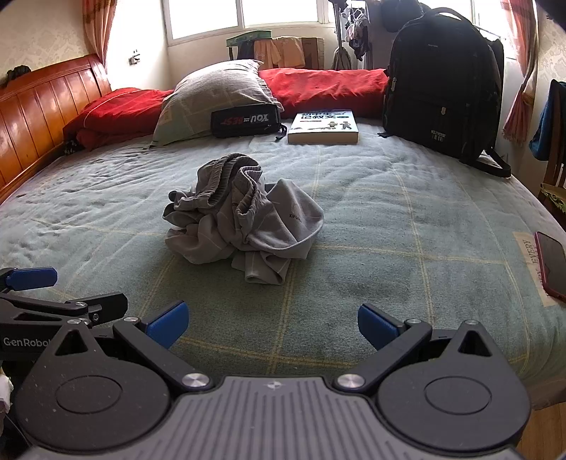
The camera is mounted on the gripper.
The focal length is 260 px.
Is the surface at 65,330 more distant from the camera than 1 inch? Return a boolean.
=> True
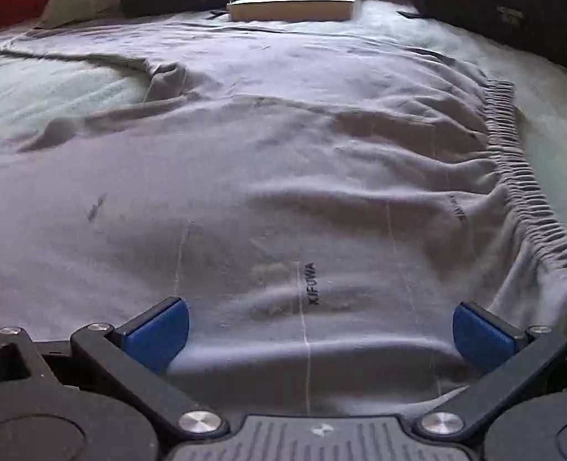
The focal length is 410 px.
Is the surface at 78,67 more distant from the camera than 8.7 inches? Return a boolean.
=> True
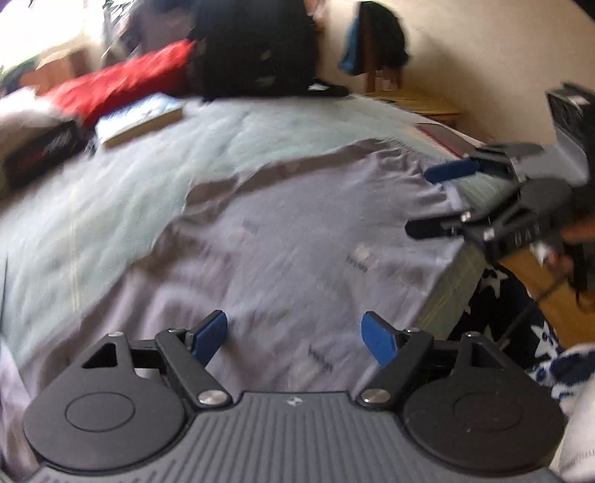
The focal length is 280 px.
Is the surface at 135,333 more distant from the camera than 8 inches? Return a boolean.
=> False
